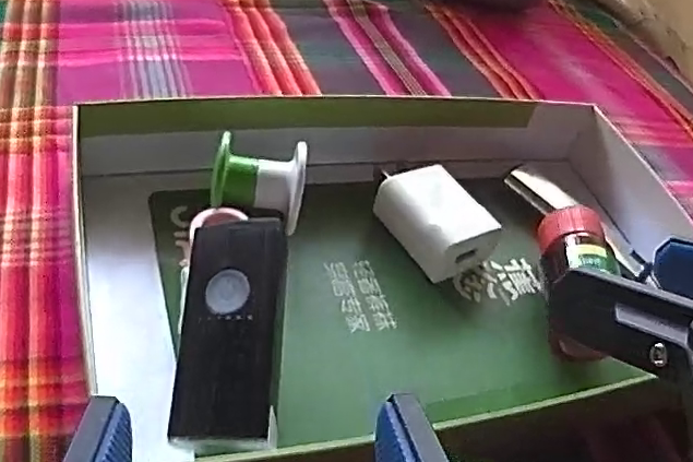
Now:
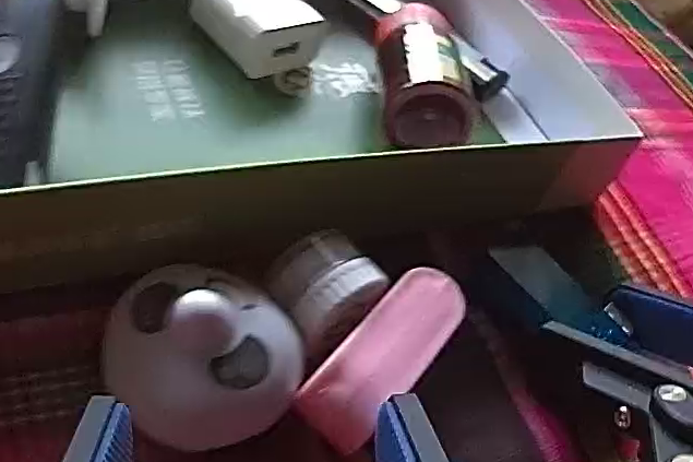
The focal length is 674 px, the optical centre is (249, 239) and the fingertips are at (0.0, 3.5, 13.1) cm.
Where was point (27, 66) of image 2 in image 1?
[257, 305]
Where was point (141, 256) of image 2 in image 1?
out of view
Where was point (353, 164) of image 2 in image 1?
[549, 412]
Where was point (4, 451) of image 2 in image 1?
out of view
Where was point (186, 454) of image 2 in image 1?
out of view
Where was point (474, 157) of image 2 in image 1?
[640, 389]
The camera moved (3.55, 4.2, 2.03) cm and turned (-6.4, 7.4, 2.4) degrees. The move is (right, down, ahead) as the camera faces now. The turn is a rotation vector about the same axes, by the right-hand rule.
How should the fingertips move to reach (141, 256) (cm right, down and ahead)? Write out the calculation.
In image 1: out of view, so can't triangulate
Estimated depth ≈ 16.0 cm
Right of the camera = (x − centre x) × depth / focal length = (141 − 249) × 16.0 / 674 = -2.6 cm
Down from the camera = (y − centre y) × depth / focal length = (256 − 239) × 16.0 / 674 = 0.4 cm
Offset = (right, down, depth) − fingertips = (-2.6, 0.4, 16.0) − (0.0, 3.5, 13.1) = (-2.6, -3.1, 2.9) cm
Between the fingers? no
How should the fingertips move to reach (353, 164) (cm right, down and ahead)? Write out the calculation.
In image 1: (549, 412)
Lens distortion: too large to triangulate
Estimated depth ≈ 15.9 cm
Right of the camera = (x − centre x) × depth / focal length = (353 − 249) × 15.9 / 674 = 2.5 cm
Down from the camera = (y − centre y) × depth / focal length = (164 − 239) × 15.9 / 674 = -1.8 cm
Offset = (right, down, depth) − fingertips = (2.5, -1.8, 15.9) − (0.0, 3.5, 13.1) = (2.5, -5.3, 2.8) cm
Between the fingers? no
